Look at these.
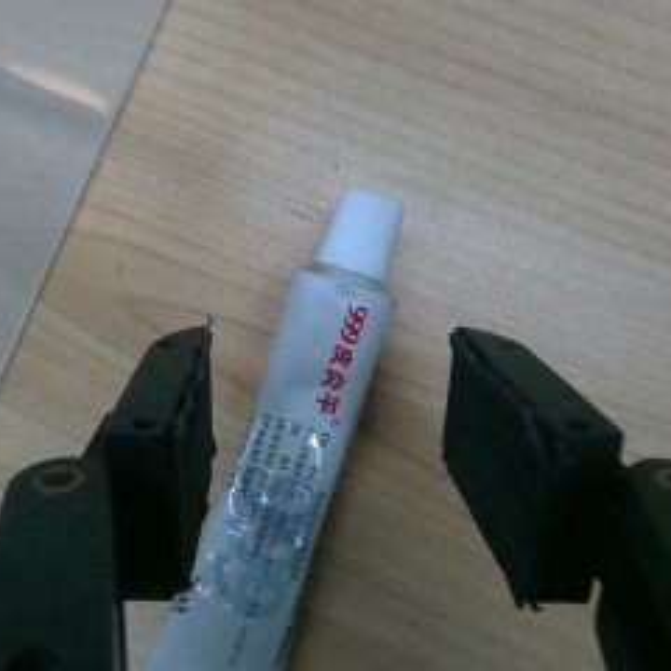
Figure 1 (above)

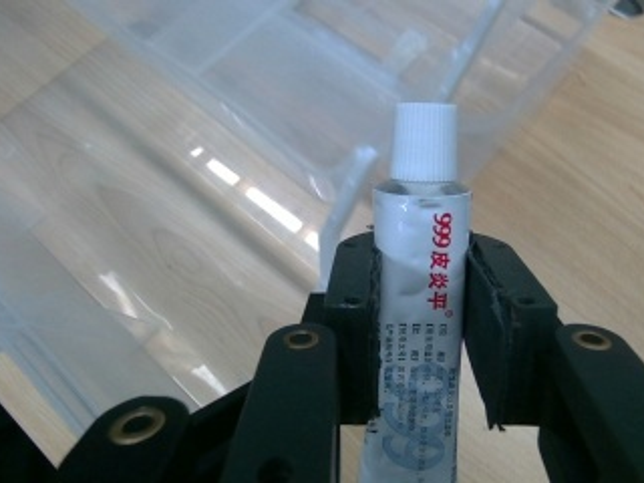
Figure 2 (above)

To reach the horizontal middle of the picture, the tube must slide left.
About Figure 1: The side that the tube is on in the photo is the left.
